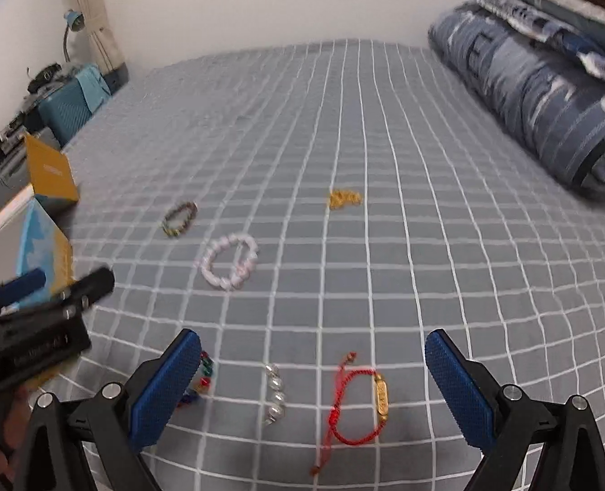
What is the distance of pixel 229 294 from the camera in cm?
28.8

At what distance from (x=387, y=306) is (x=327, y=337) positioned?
0.224ft

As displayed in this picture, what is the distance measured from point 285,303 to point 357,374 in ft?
0.328

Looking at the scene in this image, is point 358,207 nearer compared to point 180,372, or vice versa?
point 180,372

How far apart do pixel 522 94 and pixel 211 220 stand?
666 mm

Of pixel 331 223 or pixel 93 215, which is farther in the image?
pixel 93 215

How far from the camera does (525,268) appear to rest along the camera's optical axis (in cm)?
26.1

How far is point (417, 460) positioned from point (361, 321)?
0.144 m

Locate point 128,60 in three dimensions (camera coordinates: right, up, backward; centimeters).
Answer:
(-88.5, 93.6, -96.0)

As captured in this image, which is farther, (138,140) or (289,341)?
(138,140)

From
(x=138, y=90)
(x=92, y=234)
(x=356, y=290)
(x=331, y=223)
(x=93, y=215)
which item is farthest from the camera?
(x=138, y=90)

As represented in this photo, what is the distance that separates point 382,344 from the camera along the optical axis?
0.239m

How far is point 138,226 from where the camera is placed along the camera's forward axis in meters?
0.380

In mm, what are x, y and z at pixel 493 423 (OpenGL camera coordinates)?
(53, -49, -52)

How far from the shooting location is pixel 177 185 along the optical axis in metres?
0.441

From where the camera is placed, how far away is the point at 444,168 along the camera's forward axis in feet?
1.346

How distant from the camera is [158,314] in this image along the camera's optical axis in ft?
0.919

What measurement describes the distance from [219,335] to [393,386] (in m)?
0.173

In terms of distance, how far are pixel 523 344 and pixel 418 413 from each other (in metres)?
0.139

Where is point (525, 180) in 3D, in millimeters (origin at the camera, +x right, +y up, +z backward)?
(406, 126, -378)

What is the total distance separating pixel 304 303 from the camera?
0.899 ft

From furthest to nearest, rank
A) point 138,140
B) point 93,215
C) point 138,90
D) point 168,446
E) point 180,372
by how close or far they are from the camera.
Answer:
point 138,90, point 138,140, point 93,215, point 168,446, point 180,372

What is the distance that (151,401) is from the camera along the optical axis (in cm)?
6.6
